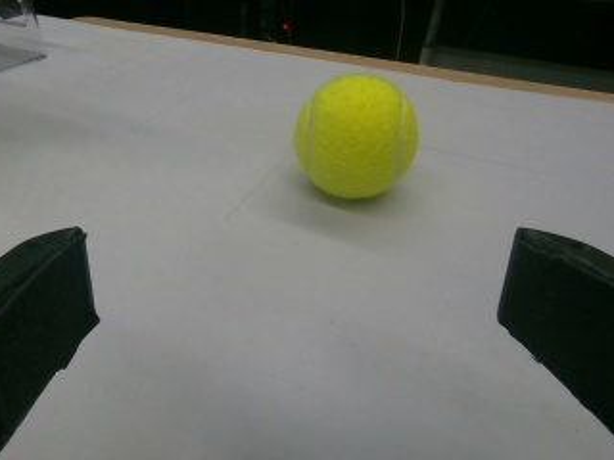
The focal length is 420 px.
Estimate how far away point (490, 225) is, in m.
0.223
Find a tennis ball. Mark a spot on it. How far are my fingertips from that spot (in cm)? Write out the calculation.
Where the fingertips would meet: pixel (292, 261), depth ≈ 11.2 cm
Tennis ball: pixel (355, 129), depth ≈ 19.6 cm
Forward = object depth - fingertip depth = 19.6 - 11.2 = 8.4 cm
Right of the fingertips ≈ 3.7 cm
Down from the fingertips ≈ -5.6 cm
Distance = sqrt(forward^2 + right^2 + down^2) = sqrt(8.4^2 + 3.7^2 + (-5.6)^2) = 10.8 cm
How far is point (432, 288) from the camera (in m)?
0.186
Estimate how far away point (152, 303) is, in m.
0.179
